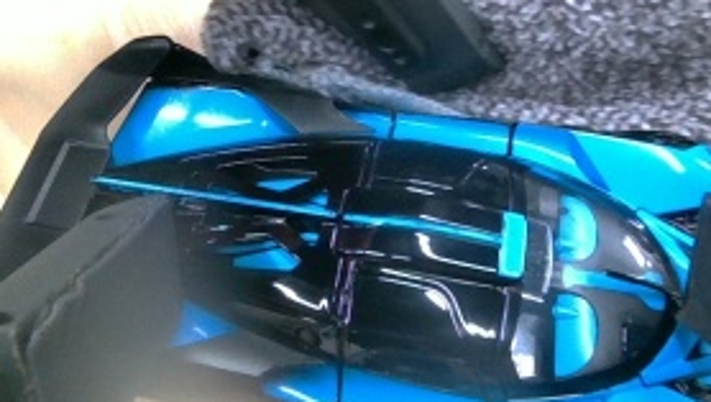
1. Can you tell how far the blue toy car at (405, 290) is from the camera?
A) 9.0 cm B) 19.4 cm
A) 9.0 cm
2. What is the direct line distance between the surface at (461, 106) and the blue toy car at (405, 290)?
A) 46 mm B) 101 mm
A) 46 mm
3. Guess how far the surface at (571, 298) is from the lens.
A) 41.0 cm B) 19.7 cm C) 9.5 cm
C) 9.5 cm
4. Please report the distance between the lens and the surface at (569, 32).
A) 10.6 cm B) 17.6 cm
A) 10.6 cm
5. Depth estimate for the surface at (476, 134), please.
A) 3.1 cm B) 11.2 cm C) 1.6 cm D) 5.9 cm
B) 11.2 cm
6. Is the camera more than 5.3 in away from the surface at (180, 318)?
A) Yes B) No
B) No
